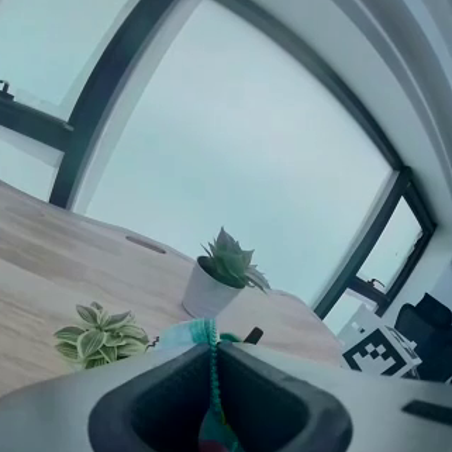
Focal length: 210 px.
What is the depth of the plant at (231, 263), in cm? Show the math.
Real size ≈ 13.6 cm
Edge pixels: (209, 247), (267, 289)
Size in pixels = √((267 - 209)² + (289 - 247)²) = 72 px
Distance = focal length × real size / size in pixels = 210 × 13.6 / 72 = 39.7 cm
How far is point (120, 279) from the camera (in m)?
0.384
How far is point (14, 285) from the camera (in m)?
0.232
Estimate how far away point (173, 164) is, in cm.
87.2
